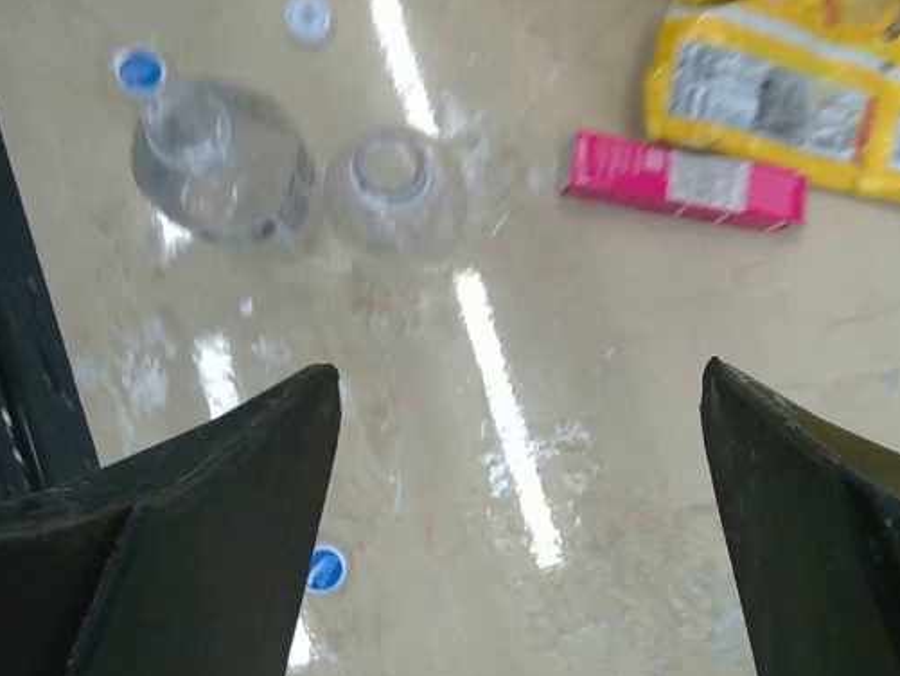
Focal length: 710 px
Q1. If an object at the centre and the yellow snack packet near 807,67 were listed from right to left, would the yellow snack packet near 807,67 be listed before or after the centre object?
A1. before

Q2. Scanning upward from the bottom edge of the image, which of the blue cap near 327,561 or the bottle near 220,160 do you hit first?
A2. the blue cap

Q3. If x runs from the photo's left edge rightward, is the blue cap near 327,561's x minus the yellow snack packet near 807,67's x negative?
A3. yes

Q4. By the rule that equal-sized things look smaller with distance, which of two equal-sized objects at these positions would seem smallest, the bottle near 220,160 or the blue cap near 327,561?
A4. the blue cap

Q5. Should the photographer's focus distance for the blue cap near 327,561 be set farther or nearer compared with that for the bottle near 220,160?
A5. farther

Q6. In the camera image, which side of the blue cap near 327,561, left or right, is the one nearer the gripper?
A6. right

